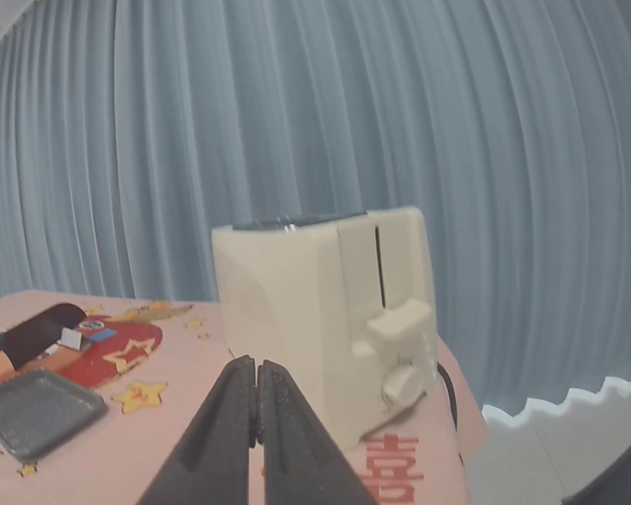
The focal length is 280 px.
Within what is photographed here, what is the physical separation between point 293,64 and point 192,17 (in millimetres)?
520

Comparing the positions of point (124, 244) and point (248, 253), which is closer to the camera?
point (248, 253)

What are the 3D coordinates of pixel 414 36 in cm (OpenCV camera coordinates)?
(35.1, -67.5, 75.8)

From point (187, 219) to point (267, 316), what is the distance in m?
0.993

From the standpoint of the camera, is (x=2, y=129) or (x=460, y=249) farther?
(x=2, y=129)

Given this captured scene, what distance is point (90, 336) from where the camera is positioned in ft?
1.255

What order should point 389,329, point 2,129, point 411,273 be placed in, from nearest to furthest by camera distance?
point 389,329 < point 411,273 < point 2,129

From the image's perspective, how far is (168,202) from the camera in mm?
1032

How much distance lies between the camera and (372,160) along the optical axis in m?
0.836

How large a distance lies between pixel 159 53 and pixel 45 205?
120.8 cm

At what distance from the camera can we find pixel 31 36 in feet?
3.383

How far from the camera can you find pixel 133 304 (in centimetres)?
55.2

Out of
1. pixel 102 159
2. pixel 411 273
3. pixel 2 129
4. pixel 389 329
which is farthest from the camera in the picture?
pixel 2 129

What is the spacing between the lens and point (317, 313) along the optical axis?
172 mm

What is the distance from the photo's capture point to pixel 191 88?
898mm

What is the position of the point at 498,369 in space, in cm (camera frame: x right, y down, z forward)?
(70.7, 45.4, 99.8)

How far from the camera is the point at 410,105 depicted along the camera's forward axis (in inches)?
31.64

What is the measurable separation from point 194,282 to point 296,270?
1.053m

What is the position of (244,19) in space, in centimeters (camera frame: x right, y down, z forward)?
(-23.4, -86.7, 82.7)

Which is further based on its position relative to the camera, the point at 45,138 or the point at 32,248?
the point at 32,248

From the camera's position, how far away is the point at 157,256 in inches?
44.00

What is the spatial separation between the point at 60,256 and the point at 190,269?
1.010 meters

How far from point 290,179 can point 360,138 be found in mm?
251
